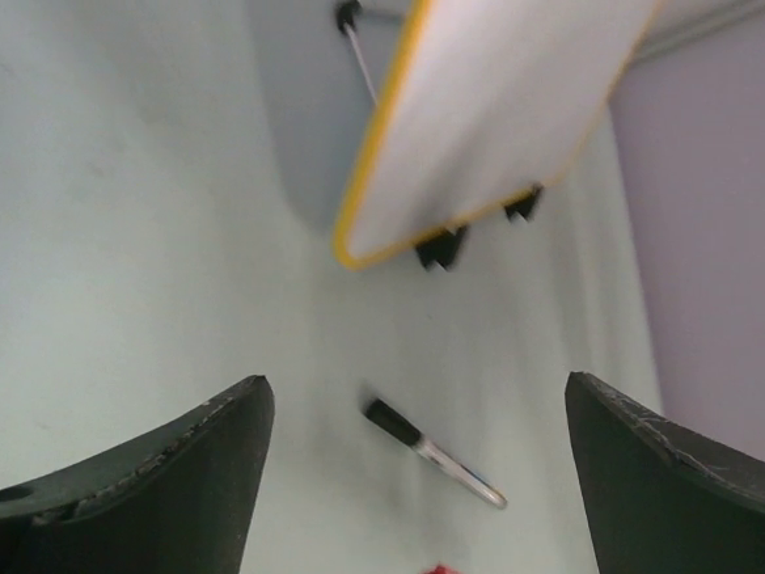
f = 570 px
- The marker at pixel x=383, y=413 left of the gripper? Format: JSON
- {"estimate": true}
